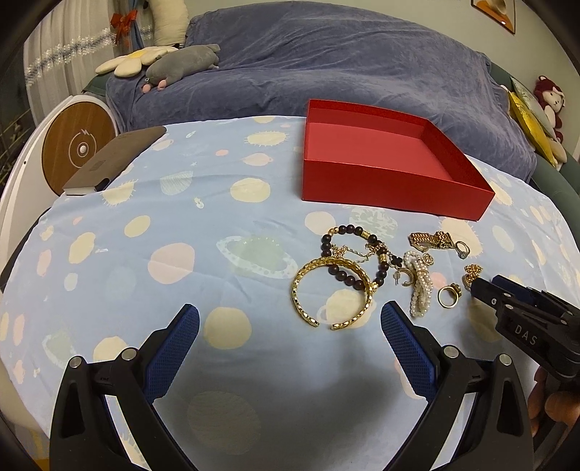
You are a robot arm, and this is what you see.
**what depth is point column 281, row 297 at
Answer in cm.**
approx. 16.4 cm

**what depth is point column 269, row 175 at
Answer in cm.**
approx. 26.1 cm

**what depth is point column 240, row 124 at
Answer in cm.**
approx. 36.5 cm

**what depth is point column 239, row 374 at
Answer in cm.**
approx. 12.6 cm

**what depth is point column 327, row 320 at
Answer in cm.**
approx. 15.3 cm

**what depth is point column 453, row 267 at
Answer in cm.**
approx. 18.2 cm

